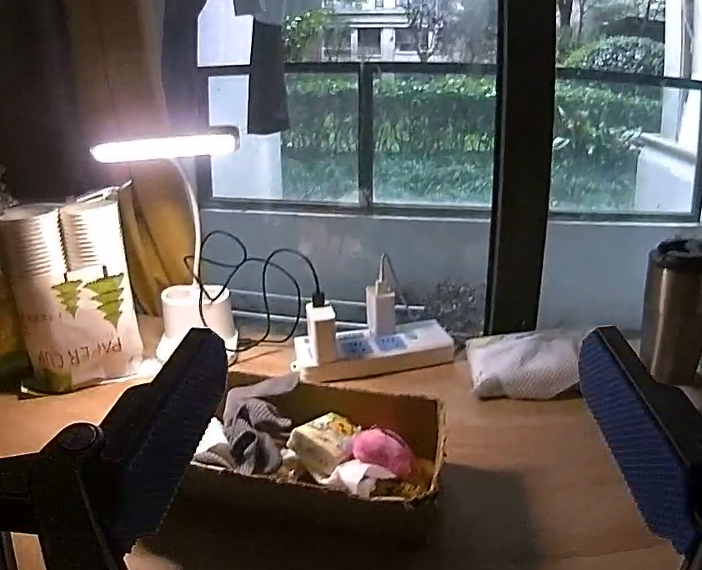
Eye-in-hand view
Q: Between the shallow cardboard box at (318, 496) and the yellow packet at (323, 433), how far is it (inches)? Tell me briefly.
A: 3.0 inches or so.
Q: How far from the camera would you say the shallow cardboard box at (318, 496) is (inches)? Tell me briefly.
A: Somewhere near 13.6 inches.
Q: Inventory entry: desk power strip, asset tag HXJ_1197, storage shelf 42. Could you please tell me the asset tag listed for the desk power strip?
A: The asset tag listed for the desk power strip is HXJ_1197.
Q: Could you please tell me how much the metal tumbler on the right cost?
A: I'm sorry, but the photo doesn't show what the tumbler cost.
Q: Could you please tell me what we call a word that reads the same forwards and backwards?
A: It's called a palindrome.
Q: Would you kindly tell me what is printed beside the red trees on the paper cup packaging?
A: The printed trees are actually green.
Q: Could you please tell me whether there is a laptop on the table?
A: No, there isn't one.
